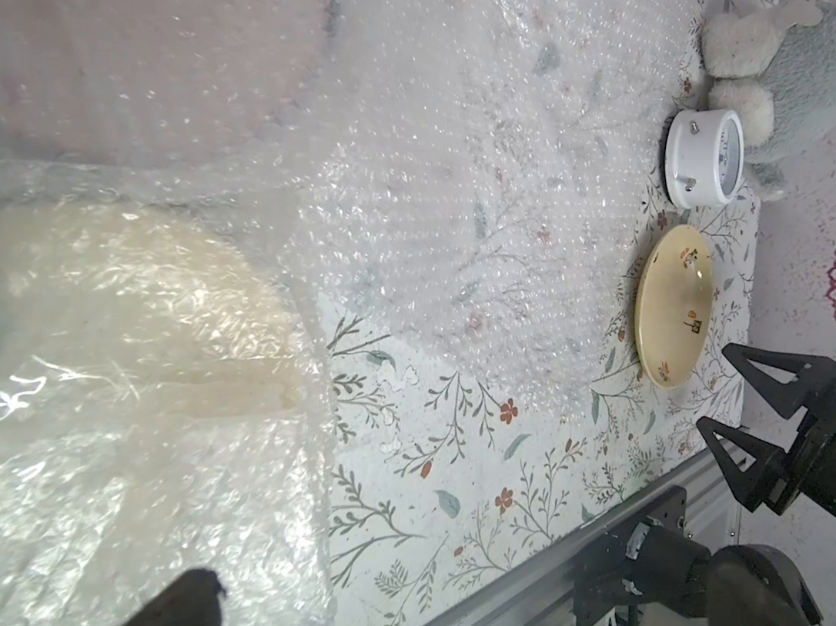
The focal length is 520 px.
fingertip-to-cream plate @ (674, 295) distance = 17.6 inches
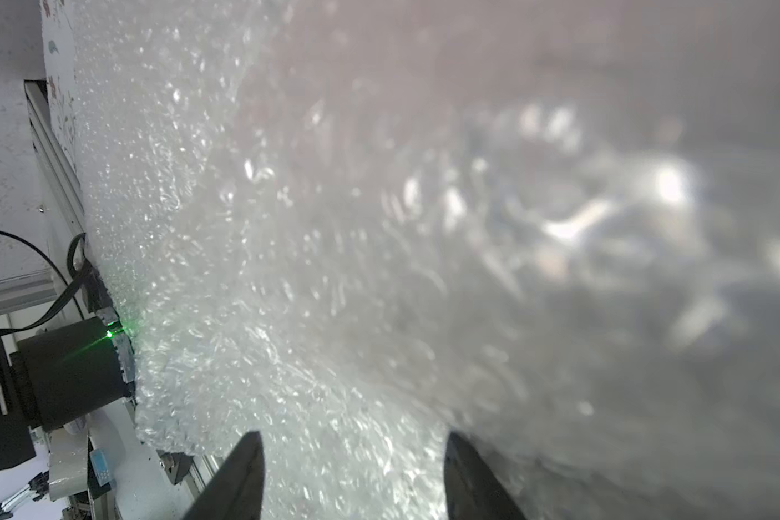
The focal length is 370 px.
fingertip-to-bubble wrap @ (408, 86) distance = 3.3 inches
